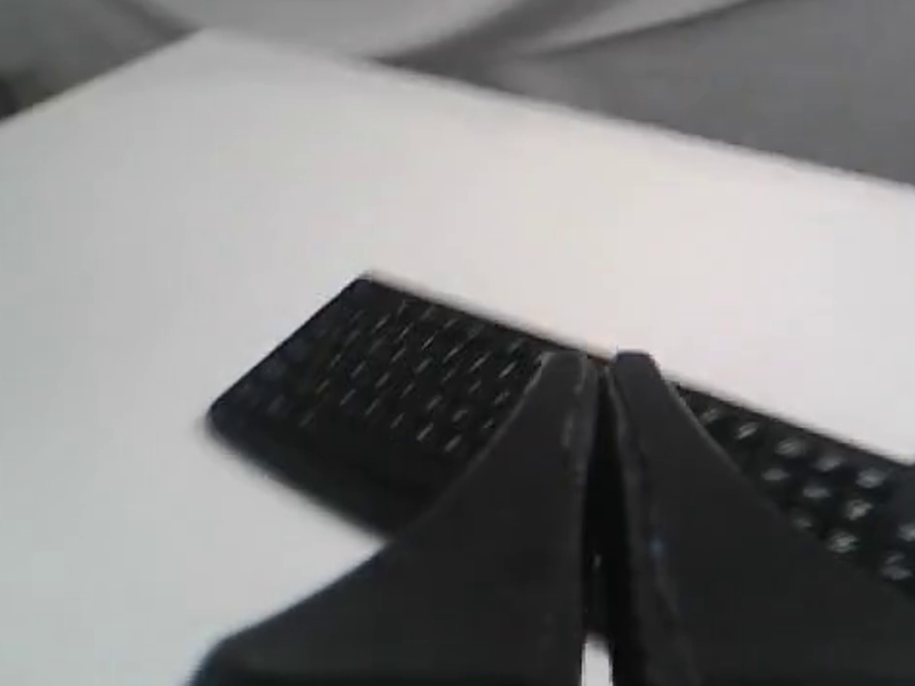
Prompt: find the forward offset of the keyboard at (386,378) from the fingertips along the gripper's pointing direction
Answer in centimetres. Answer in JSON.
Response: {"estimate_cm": 37.7}

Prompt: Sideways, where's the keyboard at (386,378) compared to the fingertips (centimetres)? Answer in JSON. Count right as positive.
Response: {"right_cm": -11.2}

